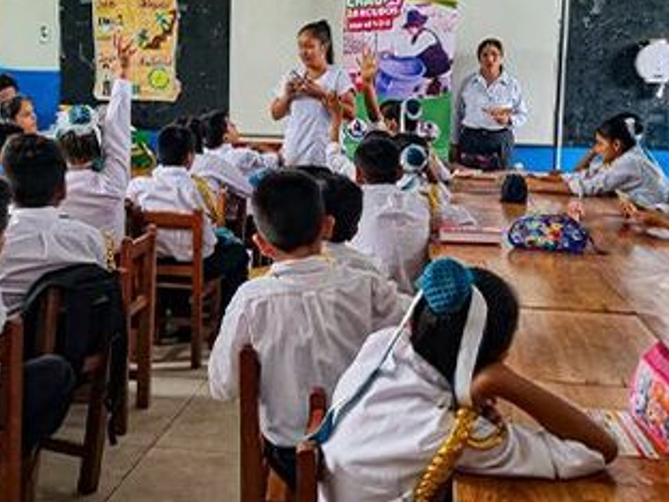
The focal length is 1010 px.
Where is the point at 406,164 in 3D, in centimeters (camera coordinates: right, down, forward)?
(27, -33, 385)

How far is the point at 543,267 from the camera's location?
321 centimetres

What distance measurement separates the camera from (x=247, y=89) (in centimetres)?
836

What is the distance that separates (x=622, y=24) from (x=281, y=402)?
21.2ft

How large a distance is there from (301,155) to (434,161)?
3.44ft

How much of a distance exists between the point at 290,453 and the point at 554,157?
6319mm

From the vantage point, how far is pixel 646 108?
799cm

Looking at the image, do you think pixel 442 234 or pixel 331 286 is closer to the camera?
pixel 331 286

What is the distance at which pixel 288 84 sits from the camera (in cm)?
560

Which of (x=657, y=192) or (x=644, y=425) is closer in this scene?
(x=644, y=425)

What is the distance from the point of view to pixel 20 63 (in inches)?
336

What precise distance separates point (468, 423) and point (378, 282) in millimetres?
1003

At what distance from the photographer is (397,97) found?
7798 millimetres

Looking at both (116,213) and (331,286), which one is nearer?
(331,286)

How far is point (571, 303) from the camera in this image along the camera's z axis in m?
2.70

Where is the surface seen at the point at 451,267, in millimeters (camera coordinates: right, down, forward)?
(172, 24, 1508)

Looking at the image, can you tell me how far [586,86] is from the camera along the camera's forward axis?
802cm

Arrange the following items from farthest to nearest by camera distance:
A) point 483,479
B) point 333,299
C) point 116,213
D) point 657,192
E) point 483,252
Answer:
point 657,192 → point 116,213 → point 483,252 → point 333,299 → point 483,479

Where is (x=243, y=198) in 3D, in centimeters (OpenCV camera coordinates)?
(-50, -29, 551)

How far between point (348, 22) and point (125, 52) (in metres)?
1.93

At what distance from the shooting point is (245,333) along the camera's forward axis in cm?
225

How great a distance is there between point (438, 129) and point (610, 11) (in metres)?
1.62

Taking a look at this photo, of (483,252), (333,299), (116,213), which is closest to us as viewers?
(333,299)
